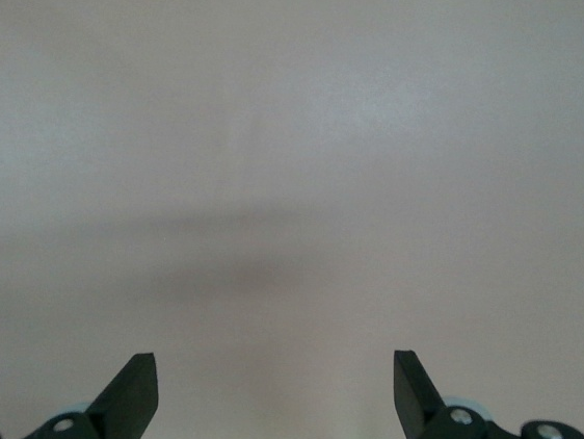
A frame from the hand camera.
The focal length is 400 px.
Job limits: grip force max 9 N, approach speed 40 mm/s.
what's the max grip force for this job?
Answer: 9 N
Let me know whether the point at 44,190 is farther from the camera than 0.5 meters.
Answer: yes
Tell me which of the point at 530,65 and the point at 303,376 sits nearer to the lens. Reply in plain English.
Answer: The point at 530,65 is the nearer one.
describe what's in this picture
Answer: Two gripper fingers poke in from the bottom edge in front of a bare, pale surface with soft shadows and faint reflections, and no objects to pick up.
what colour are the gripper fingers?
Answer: The gripper fingers are black.
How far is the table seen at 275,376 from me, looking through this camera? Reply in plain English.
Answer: It's about 0.677 meters away.
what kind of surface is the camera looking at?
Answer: plain, smooth, pale greyish-beige surface
